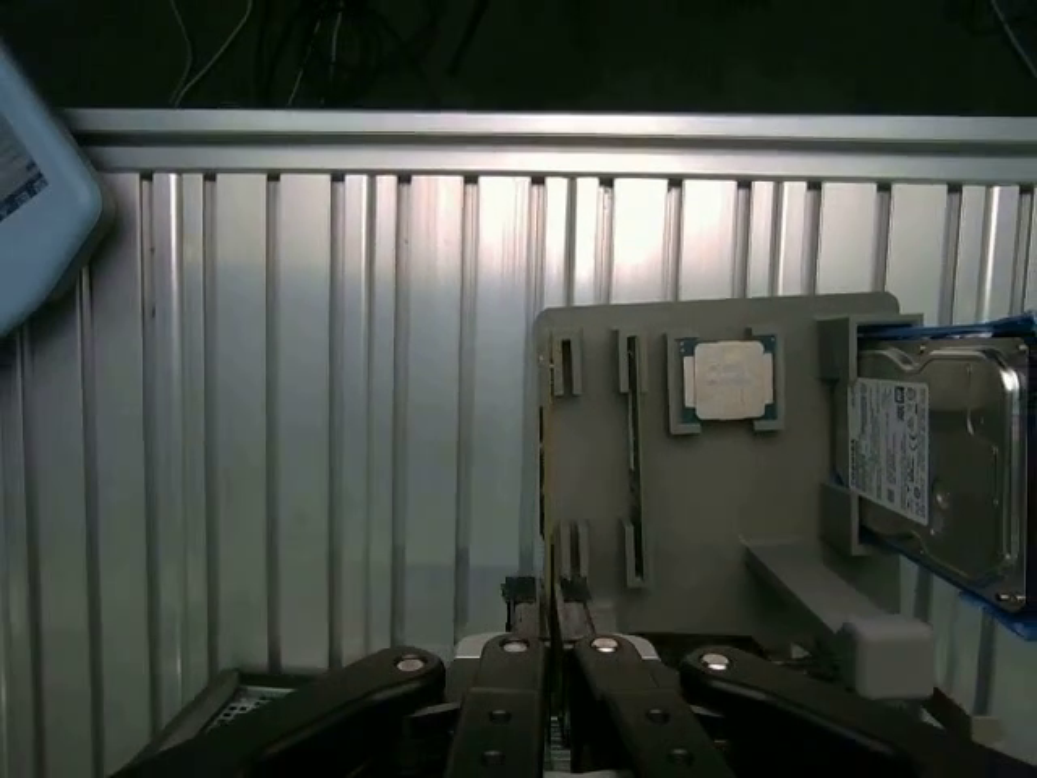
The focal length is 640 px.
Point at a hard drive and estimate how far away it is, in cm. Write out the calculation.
Position in the image: (937, 404)
Opposite edges: (940, 328), (940, 574)
Apparent span = 574 - 328 = 246 px
Actual span ≈ 10.5 cm
Depth = focal length · actual span / apparent span = 640 · 10.5 / 246 = 27.3 cm
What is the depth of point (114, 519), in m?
0.40
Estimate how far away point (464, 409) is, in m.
0.39
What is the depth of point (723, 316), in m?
0.36
